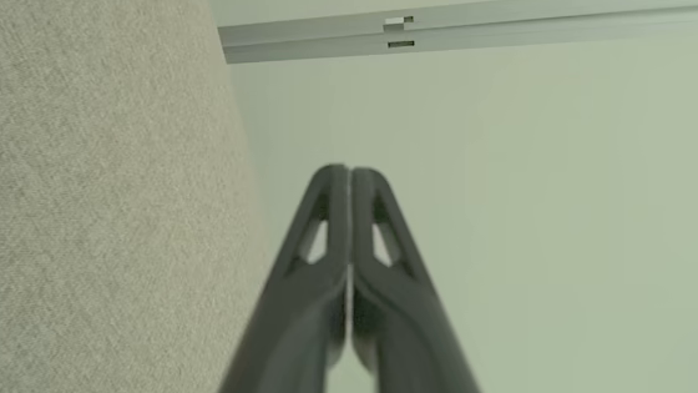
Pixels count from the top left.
- How much distance separates the camera from the spot at pixel x=401, y=51?
- 76.8 cm
- How far from the camera would you say the spot at pixel x=550, y=197 is?
- 90.5 cm
- What is the distance between the camera and the spot at pixel x=625, y=327?
- 106.9 cm
